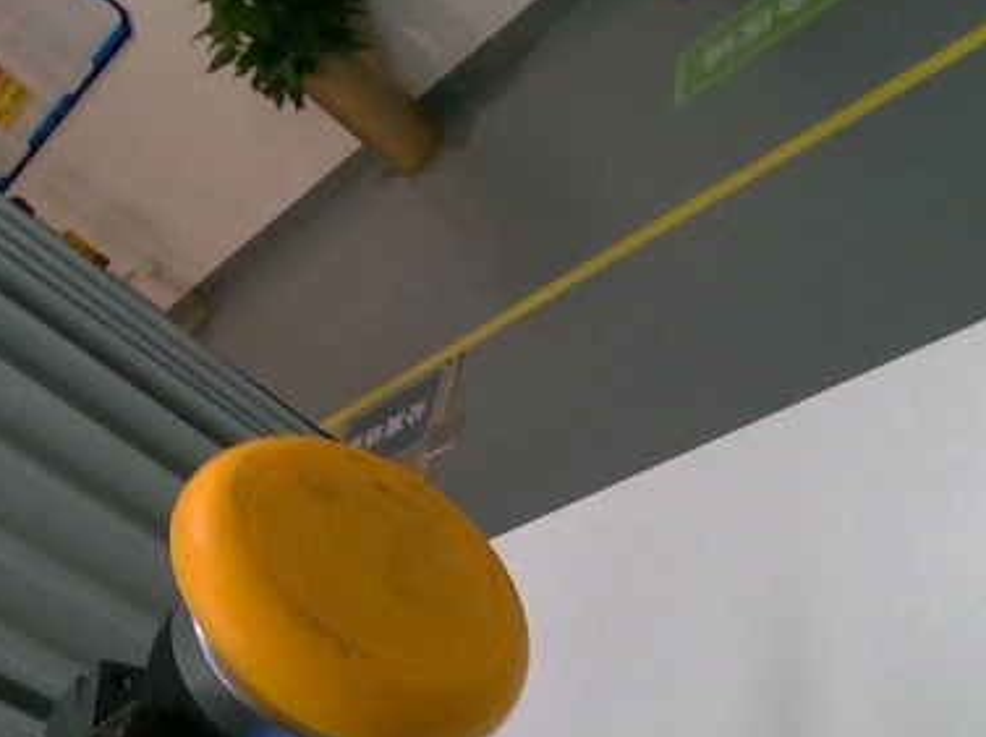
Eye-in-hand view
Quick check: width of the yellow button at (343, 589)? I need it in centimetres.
3.5 cm.

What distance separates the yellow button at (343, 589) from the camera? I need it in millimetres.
91 mm.

